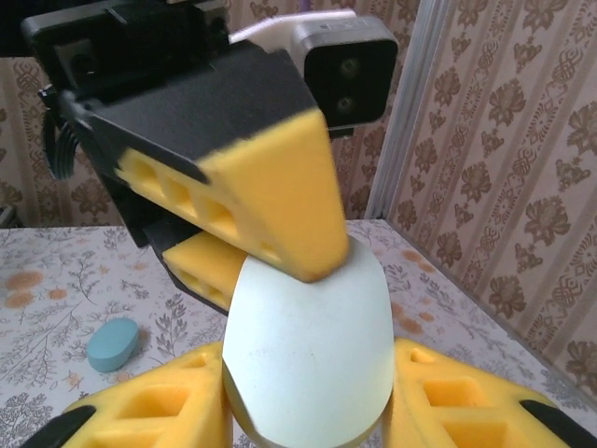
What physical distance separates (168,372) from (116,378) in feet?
1.164

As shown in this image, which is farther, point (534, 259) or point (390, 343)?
point (534, 259)

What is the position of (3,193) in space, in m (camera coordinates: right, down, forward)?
(-0.504, -0.051, 0.608)

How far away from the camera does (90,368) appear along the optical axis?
0.372 m

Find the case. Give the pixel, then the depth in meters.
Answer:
(308, 355), 0.078 meters

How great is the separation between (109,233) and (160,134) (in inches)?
23.20

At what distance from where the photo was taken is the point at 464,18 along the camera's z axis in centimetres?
65.3

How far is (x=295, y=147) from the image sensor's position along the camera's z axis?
8.1 cm

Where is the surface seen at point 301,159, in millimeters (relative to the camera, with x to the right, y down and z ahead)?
(0, -14, 82)

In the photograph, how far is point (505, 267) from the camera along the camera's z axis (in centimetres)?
58.1

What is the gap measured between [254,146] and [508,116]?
62.0 cm

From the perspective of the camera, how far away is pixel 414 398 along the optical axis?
0.064 meters

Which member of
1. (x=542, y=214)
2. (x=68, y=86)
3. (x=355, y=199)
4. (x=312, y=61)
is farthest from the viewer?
(x=355, y=199)

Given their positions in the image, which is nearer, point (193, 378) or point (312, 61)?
point (193, 378)

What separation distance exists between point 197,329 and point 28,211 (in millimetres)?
430

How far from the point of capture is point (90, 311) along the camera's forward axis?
0.440 m

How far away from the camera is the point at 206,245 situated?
12.6cm

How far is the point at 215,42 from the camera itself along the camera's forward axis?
11.6 cm
